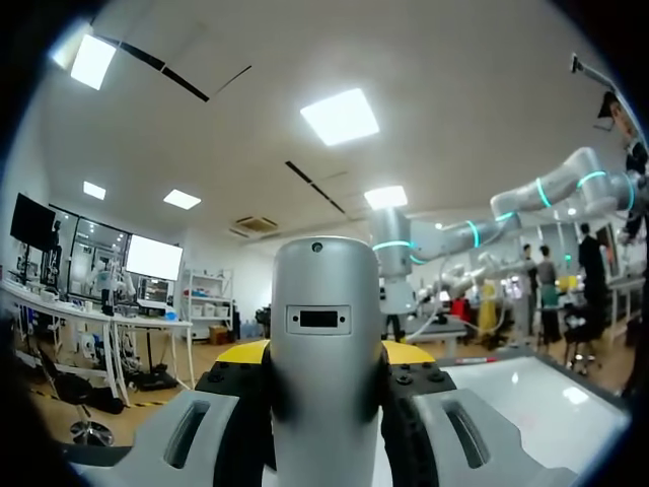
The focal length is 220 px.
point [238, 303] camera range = 4.785 m
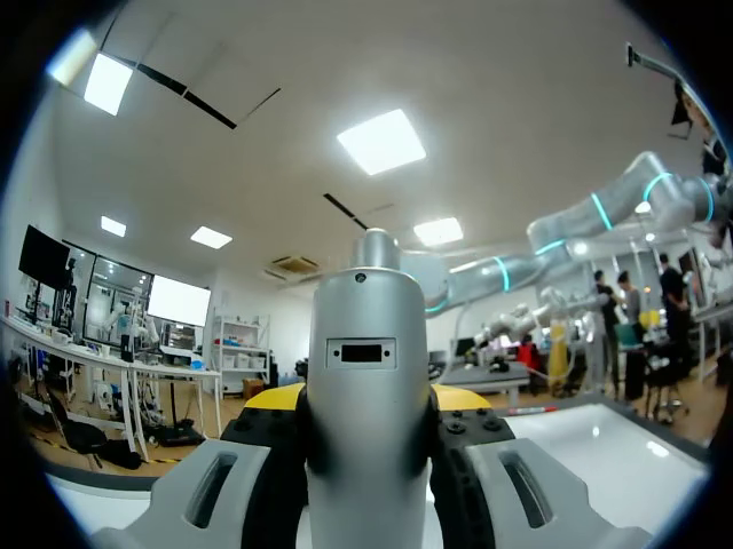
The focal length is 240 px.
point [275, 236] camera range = 3.368 m
